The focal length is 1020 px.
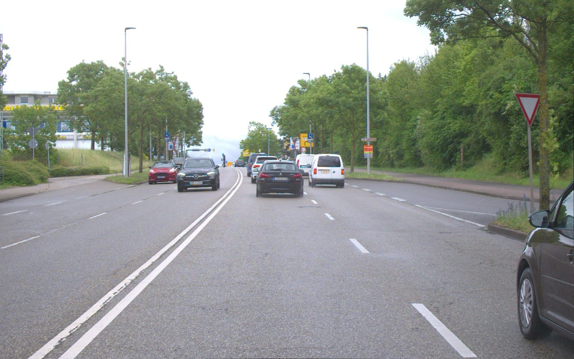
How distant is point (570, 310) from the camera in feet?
25.0

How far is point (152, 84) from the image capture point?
241ft

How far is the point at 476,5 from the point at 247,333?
586 inches

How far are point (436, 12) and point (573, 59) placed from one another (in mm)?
27720

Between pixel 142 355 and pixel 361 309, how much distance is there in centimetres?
334

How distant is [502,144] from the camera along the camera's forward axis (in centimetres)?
5710

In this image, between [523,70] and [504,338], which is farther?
[523,70]

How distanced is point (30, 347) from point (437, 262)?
8.32 metres

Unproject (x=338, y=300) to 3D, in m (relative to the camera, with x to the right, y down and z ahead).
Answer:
(0.58, 1.35, 11.17)

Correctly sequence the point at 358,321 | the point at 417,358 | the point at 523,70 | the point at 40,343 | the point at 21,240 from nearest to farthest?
1. the point at 417,358
2. the point at 40,343
3. the point at 358,321
4. the point at 21,240
5. the point at 523,70

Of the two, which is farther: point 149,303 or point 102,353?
point 149,303

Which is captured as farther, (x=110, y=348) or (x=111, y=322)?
(x=111, y=322)

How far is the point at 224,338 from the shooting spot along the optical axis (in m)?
8.92

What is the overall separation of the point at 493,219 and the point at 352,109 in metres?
46.7

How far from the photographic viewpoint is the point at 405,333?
925 cm

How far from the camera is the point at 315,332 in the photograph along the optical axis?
920 centimetres

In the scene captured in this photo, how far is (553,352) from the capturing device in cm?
806

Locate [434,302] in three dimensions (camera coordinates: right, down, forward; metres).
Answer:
(1.64, 1.38, 11.24)

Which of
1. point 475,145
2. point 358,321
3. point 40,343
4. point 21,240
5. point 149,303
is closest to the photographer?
point 40,343

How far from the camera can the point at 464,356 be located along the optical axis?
817 centimetres

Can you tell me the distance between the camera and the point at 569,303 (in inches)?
300

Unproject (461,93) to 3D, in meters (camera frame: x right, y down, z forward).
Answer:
(11.37, -5.30, 66.10)

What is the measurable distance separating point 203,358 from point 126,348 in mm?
849
